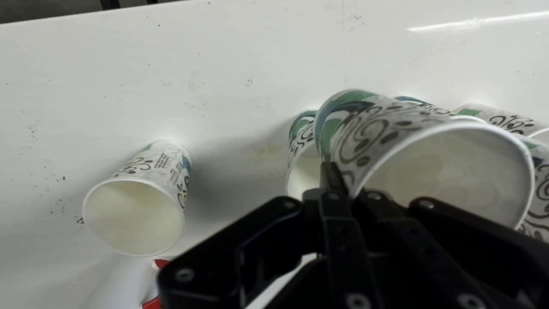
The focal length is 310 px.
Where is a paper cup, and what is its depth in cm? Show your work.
Pixel: (134, 203)
Opposite edges: (120, 168), (176, 240)
Size in pixels = √((176 - 120)² + (240 - 168)²) = 91 px
True size ≈ 8.3 cm
Depth = focal length · true size / size in pixels = 310 · 8.3 / 91 = 28.3 cm
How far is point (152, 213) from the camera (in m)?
0.31
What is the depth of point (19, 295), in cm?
45.9
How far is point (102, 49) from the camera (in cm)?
32.1
